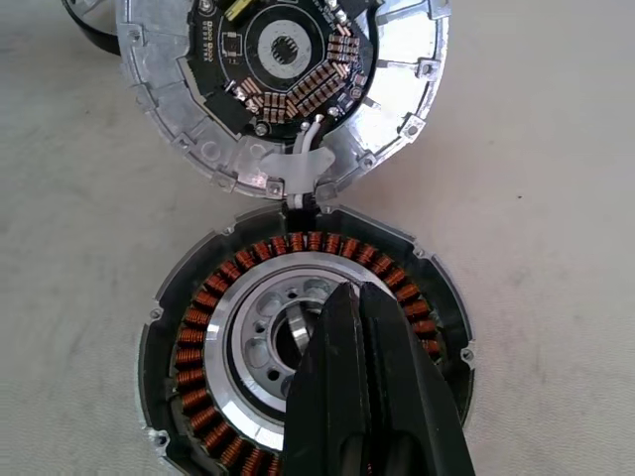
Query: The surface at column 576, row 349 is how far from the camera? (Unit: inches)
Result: Approximately 5.3 in
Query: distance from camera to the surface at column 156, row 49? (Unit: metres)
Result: Approximately 0.112 m
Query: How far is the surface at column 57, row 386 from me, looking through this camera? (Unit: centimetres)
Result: Approximately 13.2 cm
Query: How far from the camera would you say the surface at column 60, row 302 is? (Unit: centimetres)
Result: Approximately 14.8 cm
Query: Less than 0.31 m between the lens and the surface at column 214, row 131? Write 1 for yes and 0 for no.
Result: 1
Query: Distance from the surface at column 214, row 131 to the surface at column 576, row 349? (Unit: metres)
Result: Approximately 0.142 m
